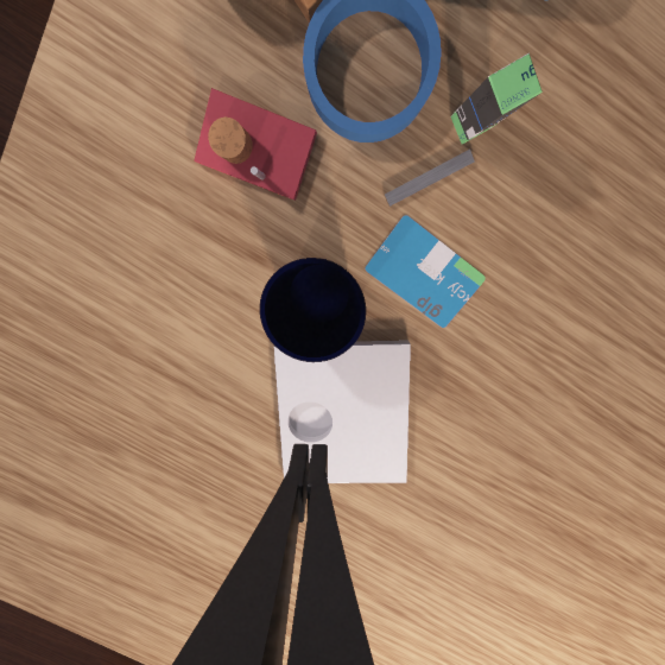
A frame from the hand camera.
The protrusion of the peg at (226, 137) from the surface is 0.021 meters.
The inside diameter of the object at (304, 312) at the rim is 0.062 meters.
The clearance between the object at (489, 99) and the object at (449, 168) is 0.006 meters.
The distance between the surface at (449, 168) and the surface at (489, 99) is 0.067 meters.
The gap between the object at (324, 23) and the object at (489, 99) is 0.022 meters.
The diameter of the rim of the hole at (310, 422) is 0.041 meters.
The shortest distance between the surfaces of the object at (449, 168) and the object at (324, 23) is 0.035 meters.
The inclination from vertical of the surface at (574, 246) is 90 deg.
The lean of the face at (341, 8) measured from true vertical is 1 deg.
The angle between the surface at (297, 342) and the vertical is 5 deg.
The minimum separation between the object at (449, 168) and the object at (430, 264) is 0.012 meters.
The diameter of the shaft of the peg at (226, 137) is 0.026 meters.
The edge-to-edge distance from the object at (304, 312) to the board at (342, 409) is 0.014 meters.
